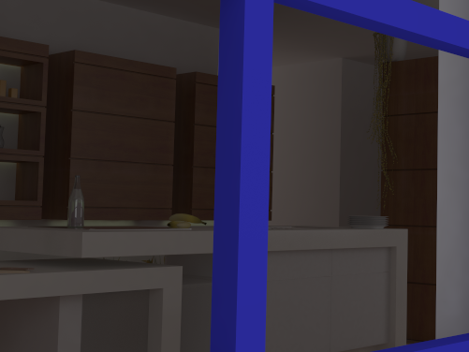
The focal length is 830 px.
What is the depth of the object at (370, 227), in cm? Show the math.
Edges: (349, 227), (387, 227)
Actual size ≈ 22.3 cm
Apparent size = 387 − 349 = 38 px
Depth = focal length × actual size / apparent size = 830 × 22.3 / 38 = 487.1 cm
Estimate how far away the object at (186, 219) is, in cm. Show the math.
Edges: (169, 222), (207, 223)
Actual size ≈ 19.1 cm
Apparent size = √((207 − 169)² + (223 − 222)²) = 38 px
Depth = focal length × actual size / apparent size = 830 × 19.1 / 38 = 417.2 cm
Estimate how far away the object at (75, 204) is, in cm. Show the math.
Edges: (76, 174), (76, 227)
Actual size ≈ 23.4 cm
Apparent size = 227 − 174 = 53 px
Depth = focal length × actual size / apparent size = 830 × 23.4 / 53 = 366.5 cm
